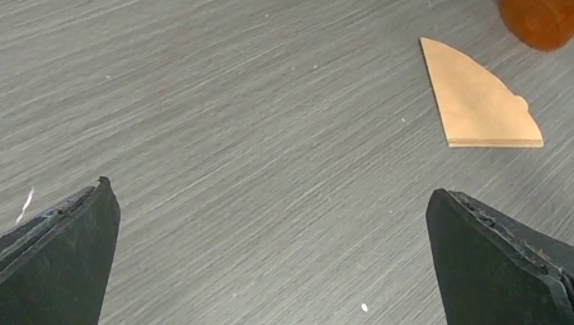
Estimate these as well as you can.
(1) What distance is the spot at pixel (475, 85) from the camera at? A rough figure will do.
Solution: 54 cm
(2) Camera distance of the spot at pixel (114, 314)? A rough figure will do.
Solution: 34 cm
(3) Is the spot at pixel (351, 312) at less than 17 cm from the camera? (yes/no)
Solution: no
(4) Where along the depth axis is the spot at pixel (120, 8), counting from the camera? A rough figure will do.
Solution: 44 cm
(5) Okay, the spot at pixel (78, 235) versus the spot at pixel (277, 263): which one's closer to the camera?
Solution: the spot at pixel (78, 235)
